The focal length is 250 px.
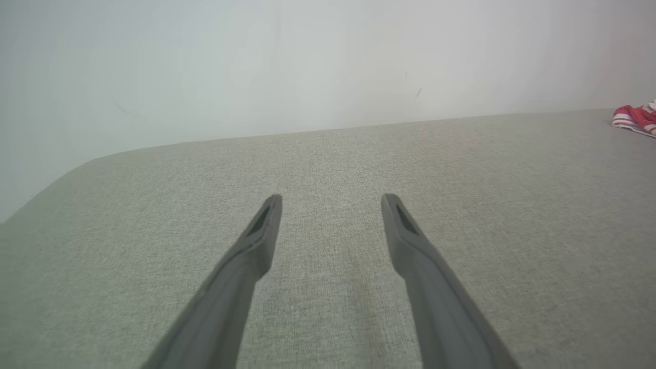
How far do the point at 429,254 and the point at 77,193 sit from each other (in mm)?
381

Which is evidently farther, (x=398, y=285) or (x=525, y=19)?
(x=525, y=19)

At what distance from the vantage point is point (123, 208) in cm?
24.2

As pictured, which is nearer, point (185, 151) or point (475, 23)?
point (185, 151)

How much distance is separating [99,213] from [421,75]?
56.1 cm

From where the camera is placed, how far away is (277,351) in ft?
0.46

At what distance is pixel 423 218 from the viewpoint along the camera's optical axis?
0.673 feet

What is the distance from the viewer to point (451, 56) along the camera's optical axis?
0.48 m

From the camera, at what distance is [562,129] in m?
0.33

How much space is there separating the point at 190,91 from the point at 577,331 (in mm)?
602

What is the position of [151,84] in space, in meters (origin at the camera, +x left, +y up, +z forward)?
(0.332, 0.209, 0.458)

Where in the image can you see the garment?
[638,118]

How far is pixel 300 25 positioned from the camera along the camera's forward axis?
0.43 metres

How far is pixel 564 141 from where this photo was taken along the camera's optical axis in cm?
30.1

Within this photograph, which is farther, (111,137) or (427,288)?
(111,137)

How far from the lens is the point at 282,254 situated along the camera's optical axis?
0.609 ft

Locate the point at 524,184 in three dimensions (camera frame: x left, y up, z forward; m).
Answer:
(-0.191, 0.010, 0.233)

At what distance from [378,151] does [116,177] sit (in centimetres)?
32.4
